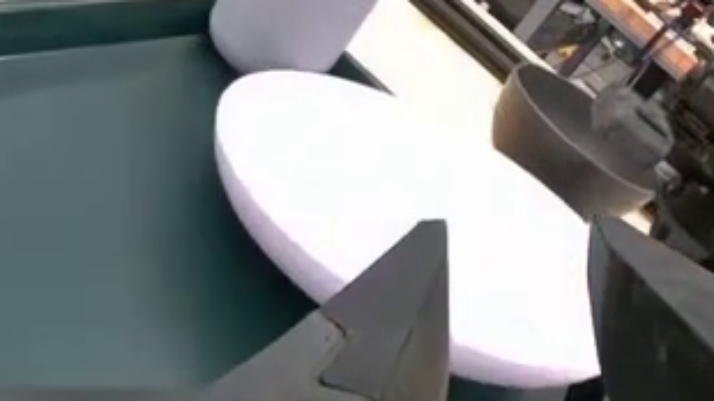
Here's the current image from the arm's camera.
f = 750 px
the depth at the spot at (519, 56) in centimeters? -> 84.1
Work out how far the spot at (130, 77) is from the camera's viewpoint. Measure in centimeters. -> 41.4
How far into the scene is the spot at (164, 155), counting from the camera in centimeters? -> 38.3
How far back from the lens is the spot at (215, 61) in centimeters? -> 47.4
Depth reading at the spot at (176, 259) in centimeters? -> 33.6
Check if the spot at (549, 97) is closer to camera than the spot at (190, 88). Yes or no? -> No
